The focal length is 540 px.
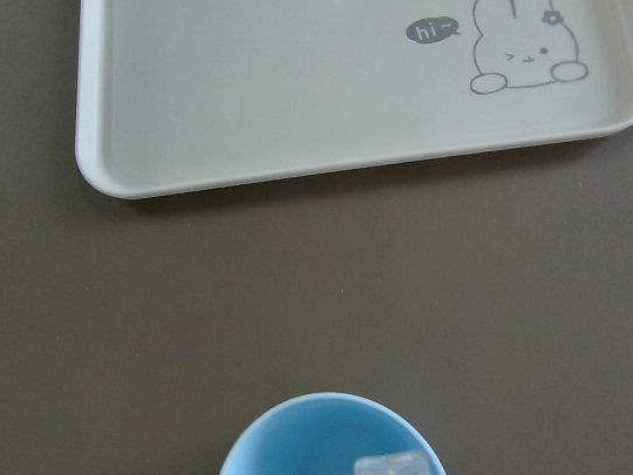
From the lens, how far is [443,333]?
261 millimetres

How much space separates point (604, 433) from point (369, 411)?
0.113 meters

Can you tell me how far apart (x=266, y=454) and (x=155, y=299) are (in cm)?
10.9

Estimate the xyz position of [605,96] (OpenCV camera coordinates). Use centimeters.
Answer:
(14.8, -7.2, 27.8)

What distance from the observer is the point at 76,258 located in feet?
0.972

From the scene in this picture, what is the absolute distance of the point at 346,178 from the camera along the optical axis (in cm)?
28.7

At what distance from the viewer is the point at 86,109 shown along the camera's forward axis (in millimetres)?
308

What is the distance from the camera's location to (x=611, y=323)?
252 millimetres

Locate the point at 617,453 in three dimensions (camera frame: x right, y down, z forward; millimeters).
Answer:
(131, 94, 239)

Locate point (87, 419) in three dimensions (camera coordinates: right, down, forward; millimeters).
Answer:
(-116, 92, 273)

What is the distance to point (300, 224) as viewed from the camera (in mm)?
284

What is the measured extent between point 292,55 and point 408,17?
0.226ft

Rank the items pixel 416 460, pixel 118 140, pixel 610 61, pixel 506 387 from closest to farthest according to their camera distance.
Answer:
pixel 416 460 < pixel 506 387 < pixel 610 61 < pixel 118 140

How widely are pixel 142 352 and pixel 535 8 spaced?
0.279 metres

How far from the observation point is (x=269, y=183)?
0.960 feet

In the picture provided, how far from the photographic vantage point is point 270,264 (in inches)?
11.07

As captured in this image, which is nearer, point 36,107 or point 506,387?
point 506,387

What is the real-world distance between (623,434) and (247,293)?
184 millimetres

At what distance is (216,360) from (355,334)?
2.80 inches

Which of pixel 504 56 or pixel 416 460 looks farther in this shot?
pixel 504 56

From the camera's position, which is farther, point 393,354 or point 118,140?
point 118,140

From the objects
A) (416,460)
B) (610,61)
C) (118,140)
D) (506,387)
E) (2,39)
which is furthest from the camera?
(2,39)

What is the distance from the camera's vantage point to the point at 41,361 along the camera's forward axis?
0.284m
